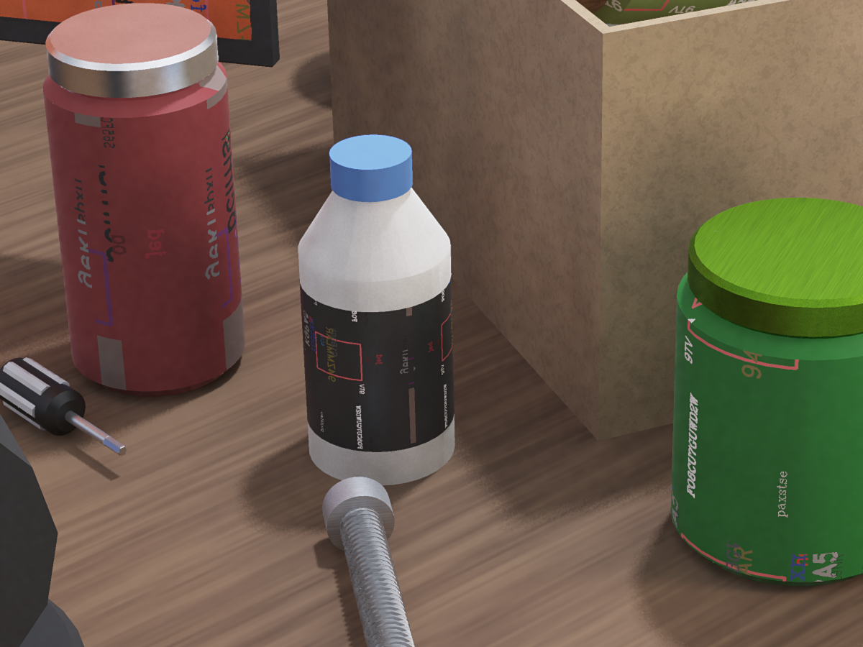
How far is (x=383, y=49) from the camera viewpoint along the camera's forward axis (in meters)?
1.102

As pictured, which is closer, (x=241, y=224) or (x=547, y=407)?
(x=547, y=407)

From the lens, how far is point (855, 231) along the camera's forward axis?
854 mm

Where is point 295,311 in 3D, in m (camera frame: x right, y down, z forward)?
(-0.058, -0.005, 1.054)

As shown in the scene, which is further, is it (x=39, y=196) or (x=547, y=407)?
(x=39, y=196)

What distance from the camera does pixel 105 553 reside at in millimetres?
896

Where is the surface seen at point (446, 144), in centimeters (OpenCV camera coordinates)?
(0.7, -7.7, 104.9)

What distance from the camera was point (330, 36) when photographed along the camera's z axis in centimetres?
117.1

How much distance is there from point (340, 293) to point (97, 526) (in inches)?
4.97

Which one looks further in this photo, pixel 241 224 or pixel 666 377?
pixel 241 224

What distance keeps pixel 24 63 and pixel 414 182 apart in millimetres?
300

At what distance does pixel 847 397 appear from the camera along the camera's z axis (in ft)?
2.706

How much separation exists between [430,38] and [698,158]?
17.3 cm

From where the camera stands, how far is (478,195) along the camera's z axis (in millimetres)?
1026

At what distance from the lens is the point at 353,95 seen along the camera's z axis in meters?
1.156

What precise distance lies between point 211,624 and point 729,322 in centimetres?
20.8

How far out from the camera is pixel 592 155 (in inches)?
35.64
